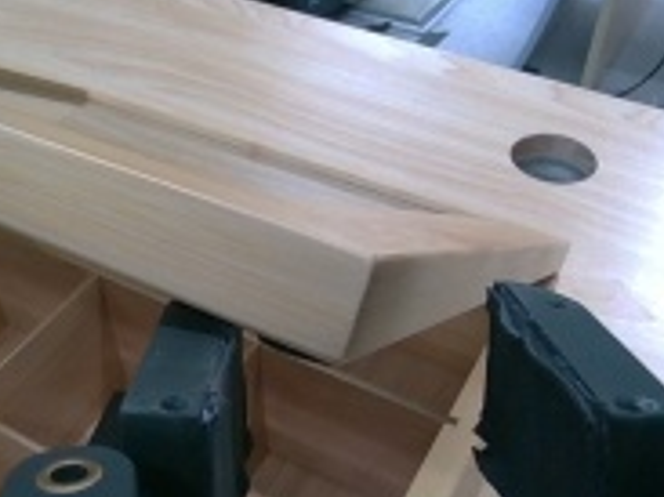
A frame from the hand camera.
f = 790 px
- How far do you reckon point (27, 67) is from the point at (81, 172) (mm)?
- ~510 millimeters
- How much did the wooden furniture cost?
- The photo doesn't show a price, so I can't tell what it cost.
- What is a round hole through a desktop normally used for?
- It is normally used to pass cables through the desk.
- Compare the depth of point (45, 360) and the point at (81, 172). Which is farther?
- point (45, 360)
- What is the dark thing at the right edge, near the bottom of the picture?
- It looks like one of the gripper's dark fingers.
